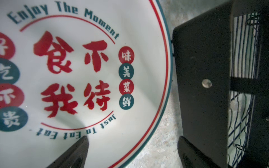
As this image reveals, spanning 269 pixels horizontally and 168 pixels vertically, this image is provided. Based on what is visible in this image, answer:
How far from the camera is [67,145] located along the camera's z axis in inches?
3.59

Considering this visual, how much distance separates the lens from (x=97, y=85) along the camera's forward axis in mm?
96

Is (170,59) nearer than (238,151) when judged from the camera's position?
Yes

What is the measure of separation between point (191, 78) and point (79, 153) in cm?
12.4

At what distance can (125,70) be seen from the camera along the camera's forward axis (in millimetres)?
105

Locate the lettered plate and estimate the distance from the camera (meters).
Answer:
(87, 72), 0.090 meters

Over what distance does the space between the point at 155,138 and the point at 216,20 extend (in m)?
0.149

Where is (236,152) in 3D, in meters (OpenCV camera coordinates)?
(0.305, 0.183, 0.278)

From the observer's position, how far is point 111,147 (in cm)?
10.5

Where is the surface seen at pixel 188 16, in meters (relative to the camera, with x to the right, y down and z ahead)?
(0.084, -0.098, 0.142)

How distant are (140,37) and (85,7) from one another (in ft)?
0.183

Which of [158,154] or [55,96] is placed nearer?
[55,96]

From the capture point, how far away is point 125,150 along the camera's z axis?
10.7cm

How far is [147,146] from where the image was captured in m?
0.144

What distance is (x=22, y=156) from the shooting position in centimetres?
7.7

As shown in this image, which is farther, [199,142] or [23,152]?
[199,142]

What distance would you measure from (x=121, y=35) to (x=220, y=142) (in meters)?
0.141

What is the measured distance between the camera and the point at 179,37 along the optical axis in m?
0.099
